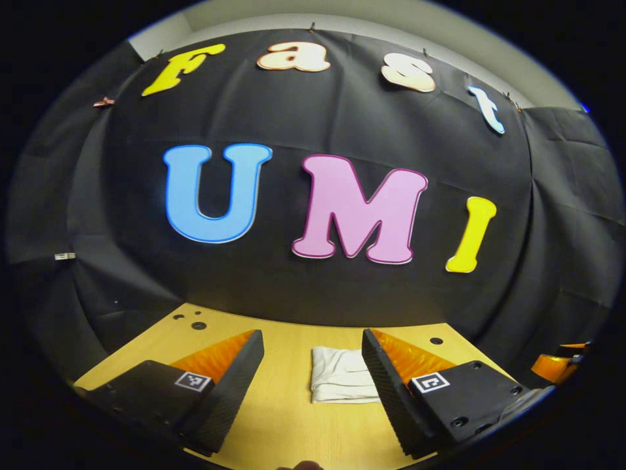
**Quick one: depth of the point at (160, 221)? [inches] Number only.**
20.9

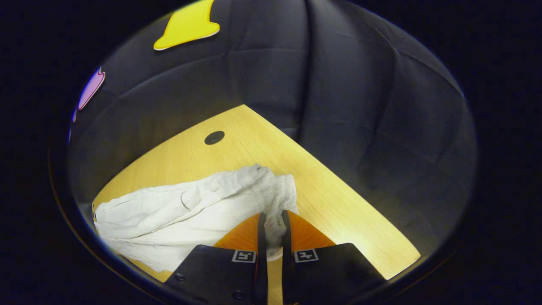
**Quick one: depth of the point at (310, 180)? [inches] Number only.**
7.7

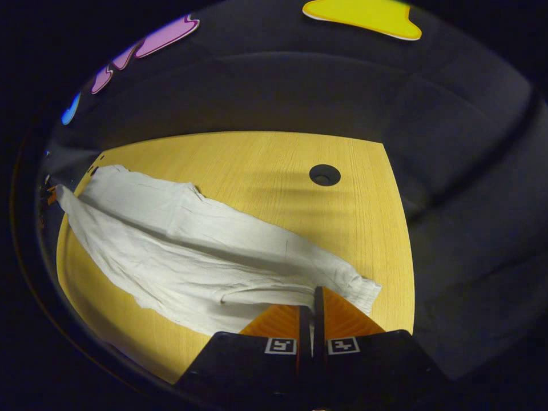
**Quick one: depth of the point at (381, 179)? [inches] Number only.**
11.6

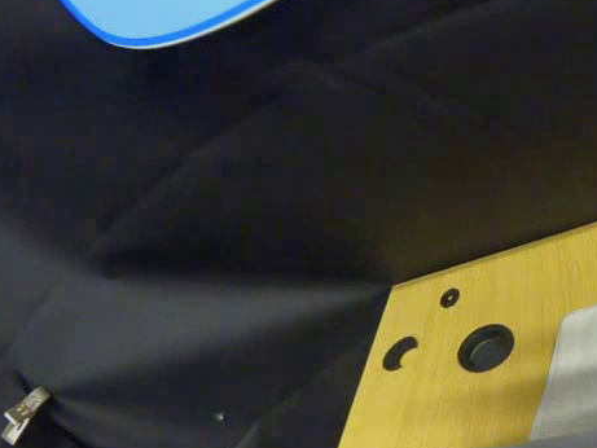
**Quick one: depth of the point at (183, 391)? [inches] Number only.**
20.2

